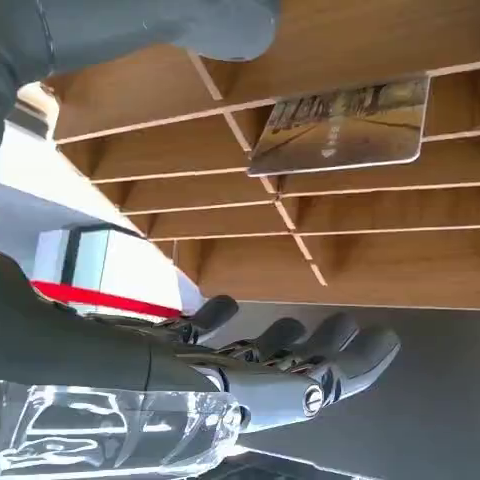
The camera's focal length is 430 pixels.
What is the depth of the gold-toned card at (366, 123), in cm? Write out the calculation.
Actual size ≈ 5.6 cm
Edges: (261, 134), (425, 118)
Apparent size = √((425 - 261)² + (134 - 118)²) = 165 px
Depth = focal length × actual size / apparent size = 430 × 5.6 / 165 = 14.6 cm
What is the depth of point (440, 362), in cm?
29.2
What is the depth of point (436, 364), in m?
0.292
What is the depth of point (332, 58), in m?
0.156
